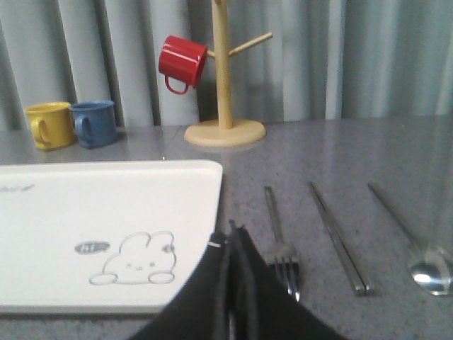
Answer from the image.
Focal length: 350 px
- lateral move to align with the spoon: Right: 157 mm
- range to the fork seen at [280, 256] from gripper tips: 179 mm
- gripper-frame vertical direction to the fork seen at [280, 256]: Down
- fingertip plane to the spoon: 133 mm
